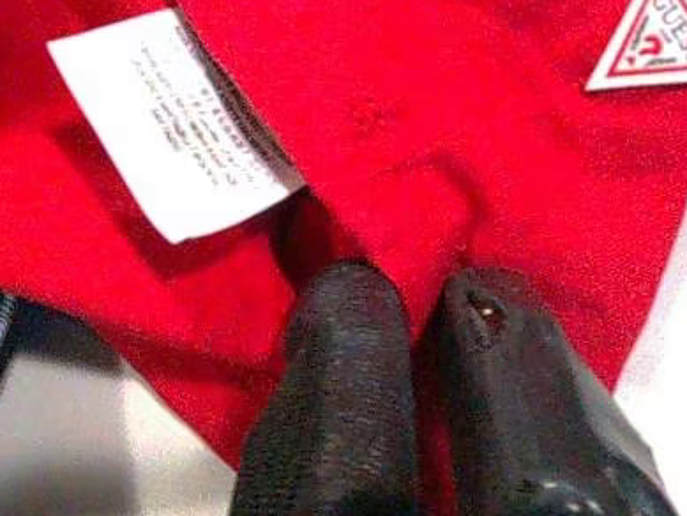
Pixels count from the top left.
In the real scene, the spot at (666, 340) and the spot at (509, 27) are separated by 6 centimeters, point to point.
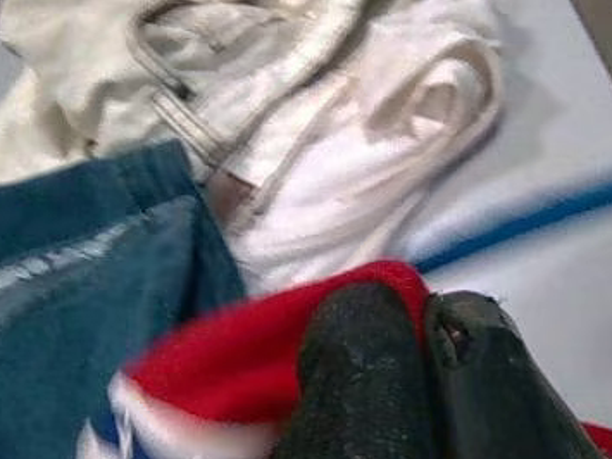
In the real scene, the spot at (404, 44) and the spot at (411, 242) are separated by 9 centimeters, point to point.
